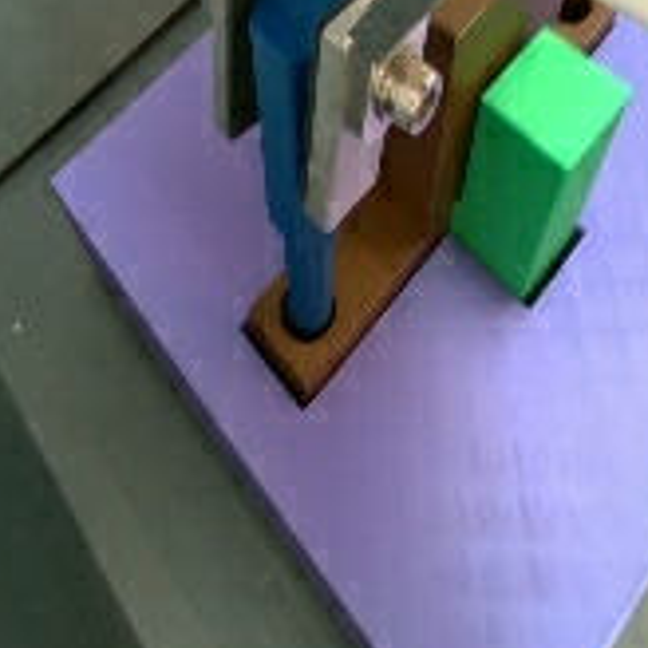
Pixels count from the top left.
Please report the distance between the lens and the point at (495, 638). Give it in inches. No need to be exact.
7 inches
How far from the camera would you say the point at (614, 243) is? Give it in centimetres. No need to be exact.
23 centimetres
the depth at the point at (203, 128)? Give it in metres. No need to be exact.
0.26 metres
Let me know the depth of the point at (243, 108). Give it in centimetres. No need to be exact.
15 centimetres
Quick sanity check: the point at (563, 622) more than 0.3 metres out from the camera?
nope
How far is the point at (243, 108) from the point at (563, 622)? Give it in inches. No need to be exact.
6 inches
